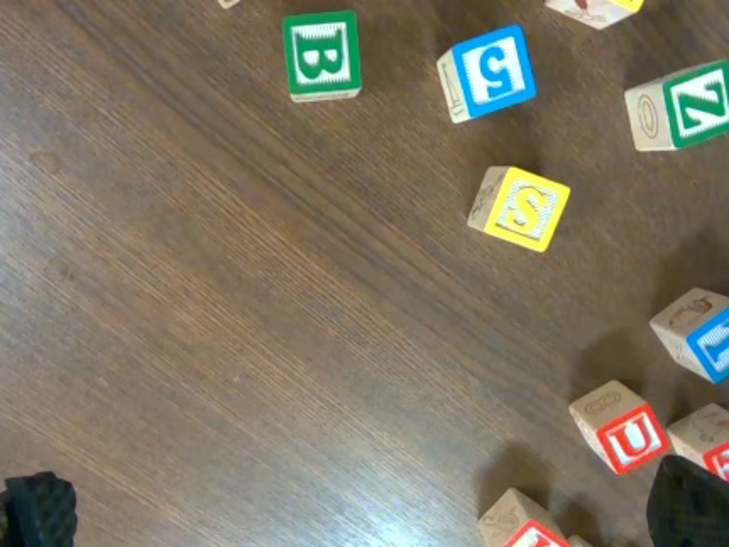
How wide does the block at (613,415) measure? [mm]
Roughly 34 millimeters.
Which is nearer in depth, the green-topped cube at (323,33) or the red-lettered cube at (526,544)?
The green-topped cube.
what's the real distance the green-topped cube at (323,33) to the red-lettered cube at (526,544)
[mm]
Roughly 263 millimeters.
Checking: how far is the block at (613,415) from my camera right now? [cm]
Roughly 27.1 centimeters.
